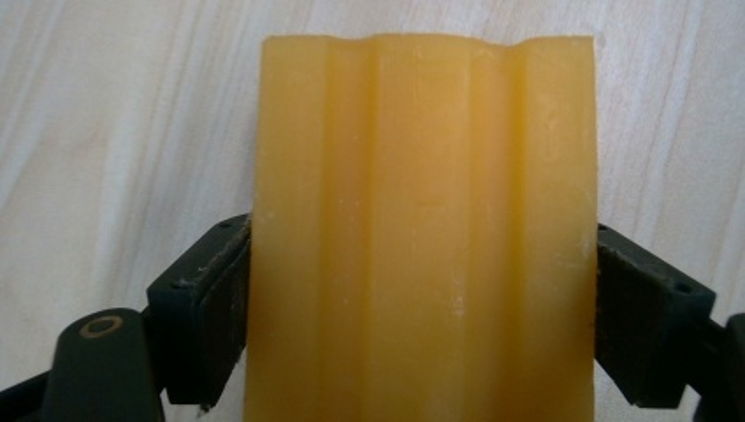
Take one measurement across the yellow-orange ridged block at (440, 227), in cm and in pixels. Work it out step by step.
True span: about 6.7 cm
Opposite edges: (252, 227), (596, 227)
Span in the image = 596 - 252 = 344 px
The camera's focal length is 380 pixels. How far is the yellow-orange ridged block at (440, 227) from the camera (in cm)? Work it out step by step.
Depth = focal length * true span / span in the image = 380 * 6.7 / 344 = 7.4 cm
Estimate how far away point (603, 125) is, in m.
0.108
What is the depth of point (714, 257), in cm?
10.5
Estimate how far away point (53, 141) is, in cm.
11.6
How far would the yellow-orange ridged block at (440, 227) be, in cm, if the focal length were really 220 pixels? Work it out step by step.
Depth = focal length * true span / span in the image = 220 * 6.7 / 344 = 4.3 cm
